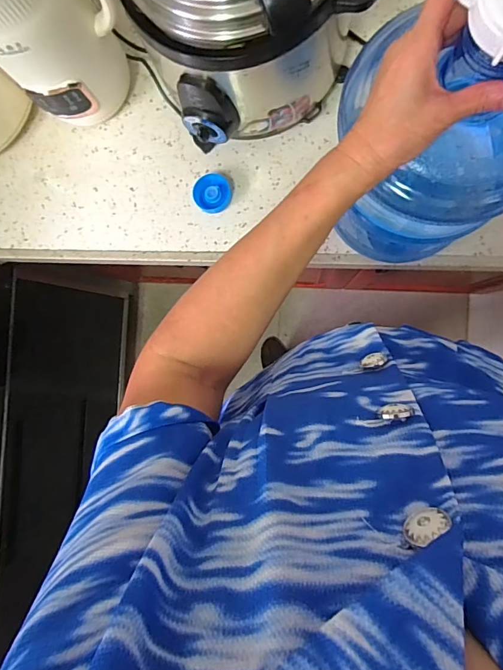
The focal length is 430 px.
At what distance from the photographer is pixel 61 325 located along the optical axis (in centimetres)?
108.9

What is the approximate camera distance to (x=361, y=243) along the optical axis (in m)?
0.620

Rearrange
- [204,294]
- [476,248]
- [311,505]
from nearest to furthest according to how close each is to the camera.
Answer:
[311,505] < [204,294] < [476,248]

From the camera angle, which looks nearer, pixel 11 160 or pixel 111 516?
pixel 111 516

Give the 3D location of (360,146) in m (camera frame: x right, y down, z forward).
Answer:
(0.082, -0.143, 0.323)

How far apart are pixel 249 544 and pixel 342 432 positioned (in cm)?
8.8

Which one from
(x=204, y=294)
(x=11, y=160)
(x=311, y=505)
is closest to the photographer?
(x=311, y=505)

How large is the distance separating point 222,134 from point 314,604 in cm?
55.0

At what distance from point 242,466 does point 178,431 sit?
0.057 meters

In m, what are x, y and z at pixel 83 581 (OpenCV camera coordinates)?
(-0.080, 0.118, 0.205)

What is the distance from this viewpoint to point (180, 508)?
0.232 meters

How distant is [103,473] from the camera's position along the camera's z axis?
26.6cm

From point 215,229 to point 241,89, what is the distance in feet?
0.654

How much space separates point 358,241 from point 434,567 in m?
0.503

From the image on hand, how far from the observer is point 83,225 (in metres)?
0.691

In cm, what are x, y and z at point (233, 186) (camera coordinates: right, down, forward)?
(-3.0, -23.4, 66.3)

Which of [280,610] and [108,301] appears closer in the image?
[280,610]

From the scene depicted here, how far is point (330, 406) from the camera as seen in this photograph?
28.3 cm

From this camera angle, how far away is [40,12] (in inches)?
18.42

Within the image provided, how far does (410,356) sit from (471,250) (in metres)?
0.354

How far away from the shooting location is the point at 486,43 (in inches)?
10.59

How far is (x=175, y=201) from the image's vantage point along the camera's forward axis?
67.3 centimetres

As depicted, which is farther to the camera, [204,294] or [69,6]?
[69,6]
